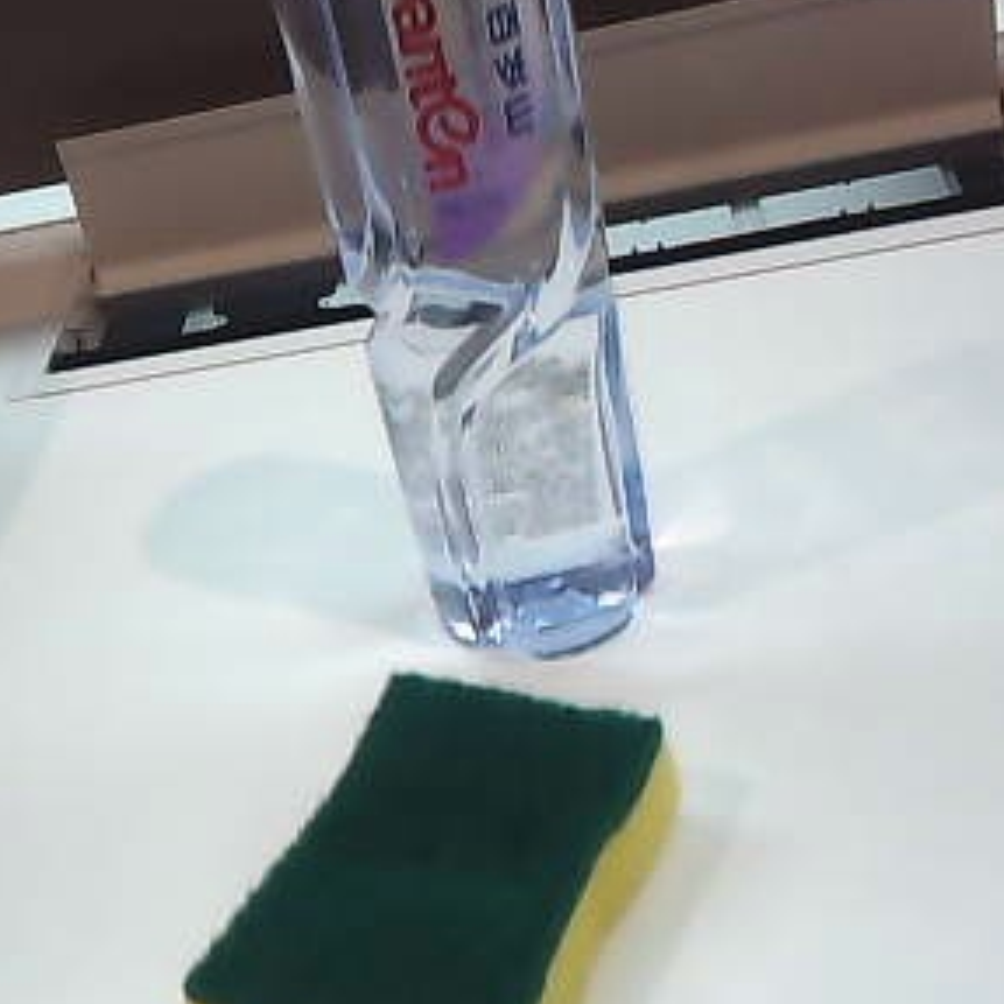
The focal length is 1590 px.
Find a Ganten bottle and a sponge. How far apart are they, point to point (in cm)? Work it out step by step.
Ganten bottle: pixel (467, 211), depth ~ 34.1 cm
Sponge: pixel (432, 918), depth ~ 32.5 cm
Offset in the image plane ~ 14.9 cm
Depth offset = 34.1 - 32.5 = 1.6 cm
Total distance = sqrt(offset in the image plane**2 + depth offset**2) = sqrt(14.9**2 + 1.6**2) = 15.0 cm
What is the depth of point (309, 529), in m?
0.49
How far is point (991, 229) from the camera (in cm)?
53.6
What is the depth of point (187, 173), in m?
0.66
